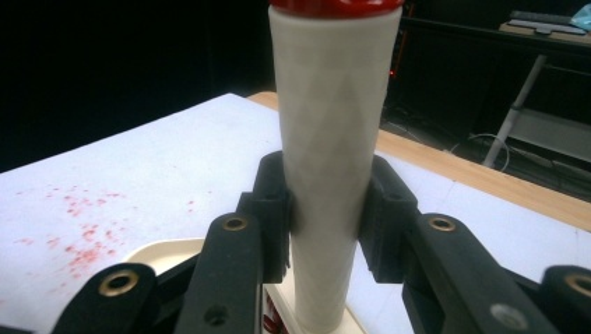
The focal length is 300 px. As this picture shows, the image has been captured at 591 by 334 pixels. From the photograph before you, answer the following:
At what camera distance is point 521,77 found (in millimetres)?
1334

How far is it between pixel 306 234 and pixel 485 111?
172.5 centimetres

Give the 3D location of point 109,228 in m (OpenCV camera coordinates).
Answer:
(-0.169, 0.056, 0.275)

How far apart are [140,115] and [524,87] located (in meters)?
1.544

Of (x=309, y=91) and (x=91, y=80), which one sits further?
(x=91, y=80)

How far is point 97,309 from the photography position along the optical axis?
0.051 m

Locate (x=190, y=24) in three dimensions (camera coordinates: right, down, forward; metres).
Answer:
(-0.391, -0.532, 1.129)

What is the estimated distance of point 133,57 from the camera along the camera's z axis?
1004 mm

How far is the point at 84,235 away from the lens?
10.50 inches

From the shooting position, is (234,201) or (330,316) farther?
(234,201)

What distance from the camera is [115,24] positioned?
91.9 cm

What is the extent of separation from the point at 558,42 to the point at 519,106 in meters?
0.586

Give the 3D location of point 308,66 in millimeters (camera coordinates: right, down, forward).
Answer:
(3, -20, 61)

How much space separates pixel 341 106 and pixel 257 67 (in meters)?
1.544

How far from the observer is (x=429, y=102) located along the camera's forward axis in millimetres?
1725

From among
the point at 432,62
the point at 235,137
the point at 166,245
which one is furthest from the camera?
the point at 432,62

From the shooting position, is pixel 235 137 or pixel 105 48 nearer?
pixel 235 137

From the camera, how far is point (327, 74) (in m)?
0.061

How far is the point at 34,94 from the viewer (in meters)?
0.823

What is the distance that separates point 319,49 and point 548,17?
4.588 feet

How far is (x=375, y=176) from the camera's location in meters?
0.086

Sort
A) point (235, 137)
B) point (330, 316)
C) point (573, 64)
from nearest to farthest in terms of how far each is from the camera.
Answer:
point (330, 316), point (235, 137), point (573, 64)

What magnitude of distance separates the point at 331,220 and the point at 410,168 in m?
0.330
